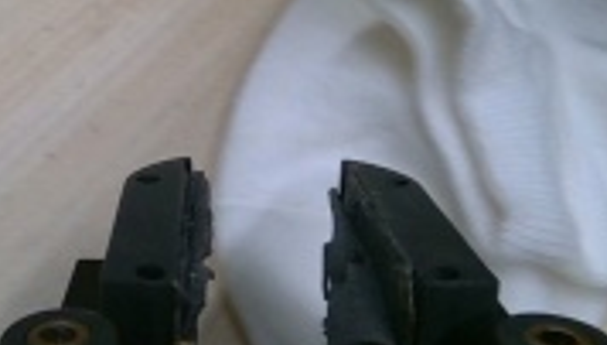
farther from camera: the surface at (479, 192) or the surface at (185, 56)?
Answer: The surface at (185, 56)
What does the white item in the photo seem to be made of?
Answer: It seems to be made of soft knitted fabric.
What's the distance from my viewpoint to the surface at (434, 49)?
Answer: 116 mm
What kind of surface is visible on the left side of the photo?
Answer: A light, wood-look surface
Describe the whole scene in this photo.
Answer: Two dark gripper jaws reach up from the bottom of the view, held apart from each other. Beyond them, a white piece of cloth with folds and a ribbed area lies on a pale, wood-look surface. The image is slightly blurry.
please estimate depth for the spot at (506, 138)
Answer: 121 mm
